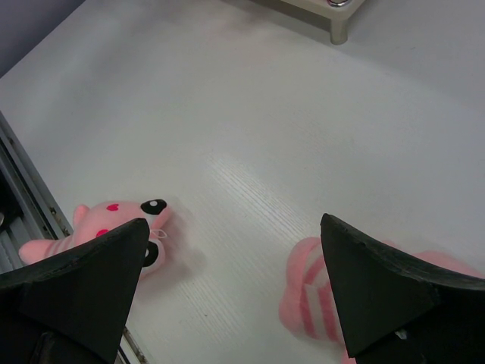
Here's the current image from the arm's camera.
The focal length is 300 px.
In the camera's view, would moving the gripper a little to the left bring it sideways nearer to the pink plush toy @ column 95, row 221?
Yes
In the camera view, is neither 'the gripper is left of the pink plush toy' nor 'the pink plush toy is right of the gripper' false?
No
